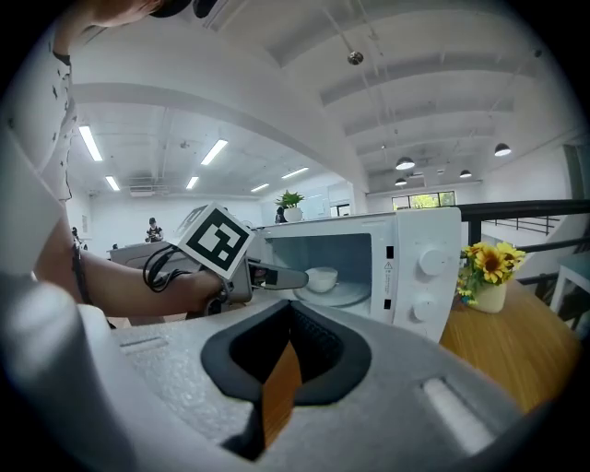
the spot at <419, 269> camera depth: 0.16 m
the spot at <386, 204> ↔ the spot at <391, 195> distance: 0.42 m
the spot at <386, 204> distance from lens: 5.43 m
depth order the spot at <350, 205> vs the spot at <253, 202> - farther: The spot at <253, 202>
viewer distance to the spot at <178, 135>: 2.35 m
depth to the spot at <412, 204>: 4.74 m
